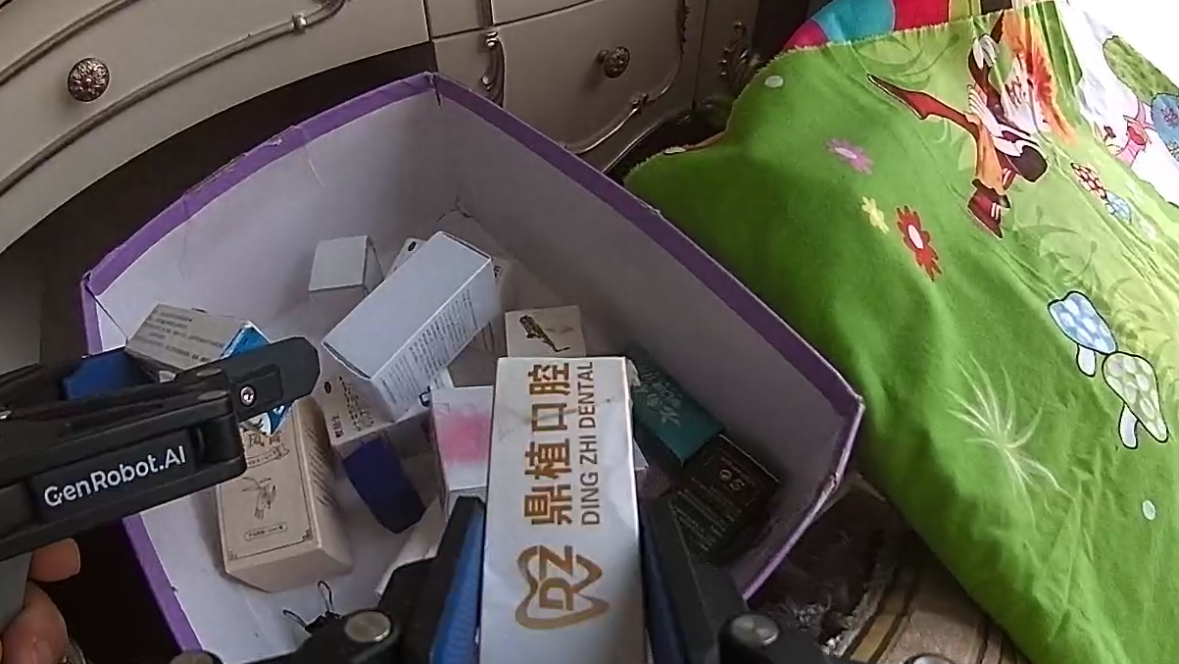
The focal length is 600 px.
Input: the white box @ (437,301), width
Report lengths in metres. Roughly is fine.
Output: around 0.05 meters
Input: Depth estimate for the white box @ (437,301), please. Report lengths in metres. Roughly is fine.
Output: around 0.27 meters
